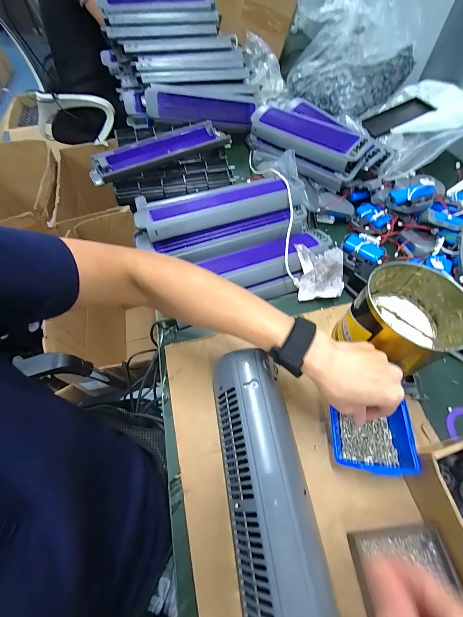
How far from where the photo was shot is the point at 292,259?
44.0cm

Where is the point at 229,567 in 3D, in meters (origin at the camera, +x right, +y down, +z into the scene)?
(-0.002, 0.275, 0.278)

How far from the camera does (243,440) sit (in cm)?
27.2

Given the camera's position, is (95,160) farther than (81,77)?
No

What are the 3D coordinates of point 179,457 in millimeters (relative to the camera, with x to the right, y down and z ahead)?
(-64, 185, 325)

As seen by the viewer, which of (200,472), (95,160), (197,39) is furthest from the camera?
(197,39)

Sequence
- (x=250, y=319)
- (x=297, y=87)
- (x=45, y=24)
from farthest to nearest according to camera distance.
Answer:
(x=45, y=24), (x=297, y=87), (x=250, y=319)

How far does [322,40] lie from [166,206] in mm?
574

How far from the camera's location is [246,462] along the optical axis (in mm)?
262

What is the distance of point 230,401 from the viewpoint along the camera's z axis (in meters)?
0.299

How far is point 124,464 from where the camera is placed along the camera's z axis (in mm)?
345

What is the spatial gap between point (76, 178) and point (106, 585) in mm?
1251

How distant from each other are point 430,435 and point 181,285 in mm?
365

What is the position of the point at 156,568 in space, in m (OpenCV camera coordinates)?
(-0.084, 0.294, 0.297)

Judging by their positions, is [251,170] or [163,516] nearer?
[163,516]

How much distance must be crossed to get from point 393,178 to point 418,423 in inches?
18.72

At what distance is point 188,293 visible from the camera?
26.8 cm

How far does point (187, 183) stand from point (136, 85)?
0.368 metres

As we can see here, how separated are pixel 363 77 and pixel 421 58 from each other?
0.173 meters

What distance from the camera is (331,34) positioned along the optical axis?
1.937 feet

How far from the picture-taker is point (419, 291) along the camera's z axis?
1.186 ft

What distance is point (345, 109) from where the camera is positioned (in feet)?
2.009

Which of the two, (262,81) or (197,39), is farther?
(262,81)
